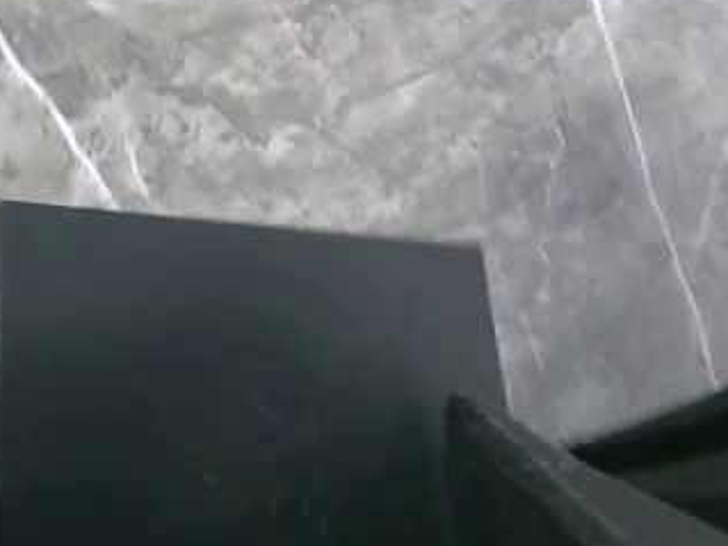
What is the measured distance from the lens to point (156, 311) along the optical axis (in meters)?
0.163

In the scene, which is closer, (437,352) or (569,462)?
(569,462)

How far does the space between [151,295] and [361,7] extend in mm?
102

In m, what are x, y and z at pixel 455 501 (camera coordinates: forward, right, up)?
(0.155, 0.015, -0.039)

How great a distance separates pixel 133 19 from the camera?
0.189 meters

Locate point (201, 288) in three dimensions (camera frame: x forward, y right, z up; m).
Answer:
(0.171, -0.031, -0.003)

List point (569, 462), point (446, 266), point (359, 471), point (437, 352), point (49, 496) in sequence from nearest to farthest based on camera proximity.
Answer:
point (569, 462)
point (49, 496)
point (359, 471)
point (437, 352)
point (446, 266)

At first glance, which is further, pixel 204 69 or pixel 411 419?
pixel 204 69

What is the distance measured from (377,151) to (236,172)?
0.039 meters

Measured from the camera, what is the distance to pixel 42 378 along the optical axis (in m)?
0.146

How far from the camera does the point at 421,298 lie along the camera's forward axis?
0.195 meters

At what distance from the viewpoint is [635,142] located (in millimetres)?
270

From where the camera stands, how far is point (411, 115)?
0.739ft

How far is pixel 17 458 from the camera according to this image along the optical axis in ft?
0.453

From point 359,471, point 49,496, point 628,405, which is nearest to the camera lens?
point 49,496

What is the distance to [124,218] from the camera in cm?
16.8

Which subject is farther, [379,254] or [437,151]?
[437,151]

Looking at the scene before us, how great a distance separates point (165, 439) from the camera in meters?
0.152

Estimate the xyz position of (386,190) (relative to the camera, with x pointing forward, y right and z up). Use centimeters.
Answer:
(21.4, 0.5, 1.9)

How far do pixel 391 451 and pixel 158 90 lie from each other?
0.293ft

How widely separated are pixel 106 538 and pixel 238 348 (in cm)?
4.4

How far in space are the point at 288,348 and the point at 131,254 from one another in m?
0.035

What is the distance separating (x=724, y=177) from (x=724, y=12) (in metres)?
0.066
